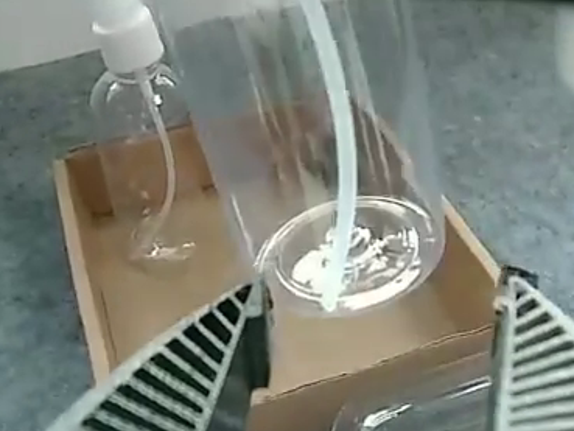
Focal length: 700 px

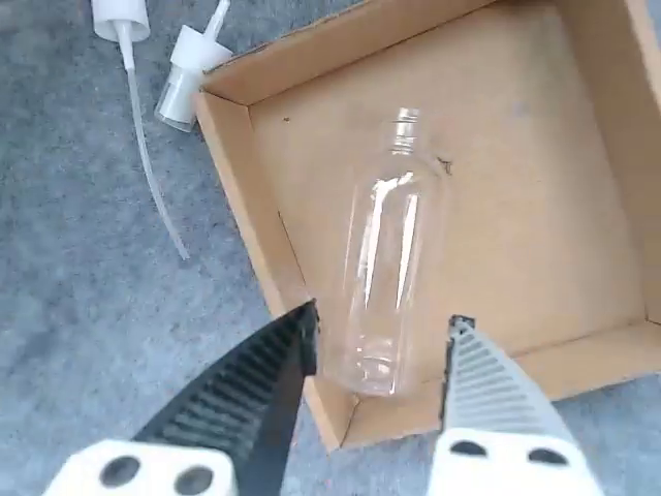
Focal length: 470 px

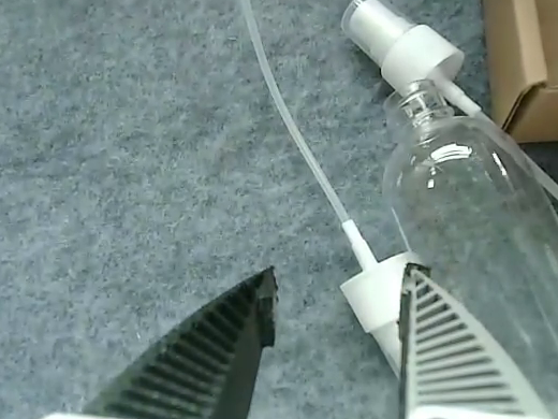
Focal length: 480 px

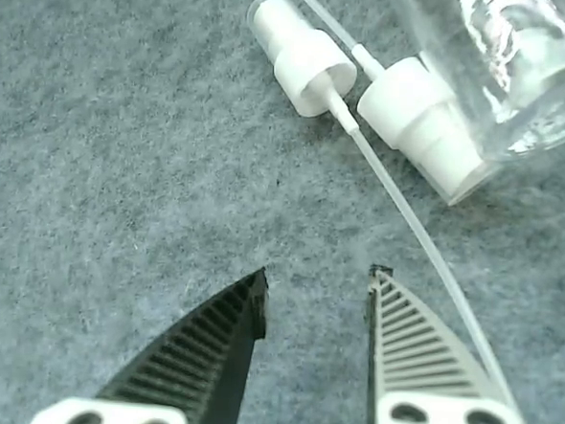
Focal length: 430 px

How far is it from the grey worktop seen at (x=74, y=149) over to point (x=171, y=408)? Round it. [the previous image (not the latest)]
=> roughly 15 cm
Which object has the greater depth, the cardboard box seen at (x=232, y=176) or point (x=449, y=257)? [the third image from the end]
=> point (x=449, y=257)
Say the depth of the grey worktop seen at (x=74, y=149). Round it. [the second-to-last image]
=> roughly 20 cm
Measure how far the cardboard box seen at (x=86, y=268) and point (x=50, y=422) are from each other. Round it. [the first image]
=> roughly 6 cm
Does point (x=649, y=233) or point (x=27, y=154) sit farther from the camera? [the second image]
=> point (x=27, y=154)
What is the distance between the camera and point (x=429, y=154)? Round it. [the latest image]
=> roughly 12 cm
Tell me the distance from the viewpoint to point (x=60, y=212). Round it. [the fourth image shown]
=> roughly 18 cm
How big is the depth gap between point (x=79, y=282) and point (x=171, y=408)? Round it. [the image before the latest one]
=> roughly 11 cm
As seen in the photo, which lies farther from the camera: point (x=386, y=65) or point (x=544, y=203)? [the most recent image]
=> point (x=386, y=65)
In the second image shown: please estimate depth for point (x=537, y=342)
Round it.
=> roughly 20 cm
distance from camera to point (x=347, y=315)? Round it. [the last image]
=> roughly 14 cm
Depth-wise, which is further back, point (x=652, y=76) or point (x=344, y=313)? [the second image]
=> point (x=344, y=313)
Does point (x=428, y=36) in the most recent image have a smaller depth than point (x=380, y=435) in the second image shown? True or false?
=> true
